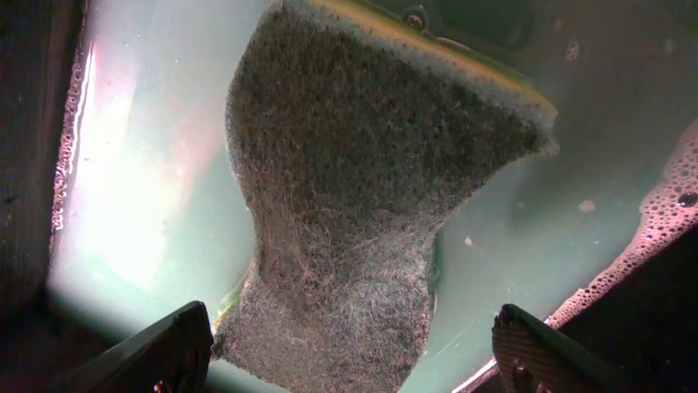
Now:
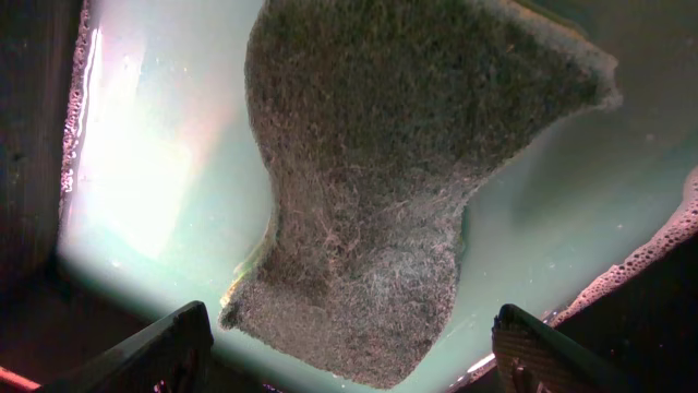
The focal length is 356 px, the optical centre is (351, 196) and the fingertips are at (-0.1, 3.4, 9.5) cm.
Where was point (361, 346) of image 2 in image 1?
[343, 374]
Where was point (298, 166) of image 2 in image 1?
[275, 207]
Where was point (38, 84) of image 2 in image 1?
[31, 132]
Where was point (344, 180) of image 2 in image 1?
[316, 222]
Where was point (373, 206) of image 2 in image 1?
[344, 244]
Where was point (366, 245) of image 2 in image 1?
[341, 279]
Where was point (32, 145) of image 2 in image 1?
[24, 188]
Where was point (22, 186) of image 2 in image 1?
[14, 226]
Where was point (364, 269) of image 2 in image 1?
[341, 301]
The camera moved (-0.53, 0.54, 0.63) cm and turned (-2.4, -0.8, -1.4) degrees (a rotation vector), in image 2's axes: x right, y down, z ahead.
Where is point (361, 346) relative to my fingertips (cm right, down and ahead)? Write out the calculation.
Same point in image 1: (343, 374)
Lens distortion: small
Without the rotation = (343, 374) rotated by (2.4, 0.8, 1.4) degrees = (344, 356)
Shift in x = 344 - 361 = -17 px
Pixels from centre = 344 - 351 = -7 px
Depth = (focal length × move right - pixels from centre × move ahead) / shift = (356 × (-0.53) - (-7) × 0.63) / (-17) = (-188.68 - (-4.41)) / (-17) = -184.27 / (-17) = 10.8 cm
Right of the camera = (x - centre x) × depth / focal length = (361 - 351) × 10.8 / 356 = 0.3 cm
Down from the camera = (y - centre y) × depth / focal length = (346 - 196) × 10.8 / 356 = 4.6 cm
Offset = (right, down, depth) - fingertips = (0.3, 4.6, 10.8) - (-0.1, 3.4, 9.5) = (0.4, 1.2, 1.3) cm
Between the fingers? maybe
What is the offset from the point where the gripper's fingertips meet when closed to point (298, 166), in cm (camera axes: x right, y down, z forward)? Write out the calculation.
Same point in image 1: (275, 207)
Lens distortion: small
Without the rotation = (275, 207) rotated by (2.4, 0.8, 1.4) degrees = (280, 190)
Shift in y = 190 - 166 = 24 px
Pixels from centre = 190 - 196 = -6 px
Depth = (focal length × move down - pixels from centre × move ahead) / shift = (356 × 0.54 - (-6) × 0.63) / 24 = (192.24 - (-3.78)) / 24 = 196.02 / 24 = 8.2 cm
Right of the camera = (x - centre x) × depth / focal length = (298 - 351) × 8.2 / 356 = -1.2 cm
Down from the camera = (y - centre y) × depth / focal length = (166 - 196) × 8.2 / 356 = -0.7 cm
Offset = (right, down, depth) - fingertips = (-1.2, -0.7, 8.2) - (-0.1, 3.4, 9.5) = (-1.1, -4.1, -1.3) cm
Between the fingers? no
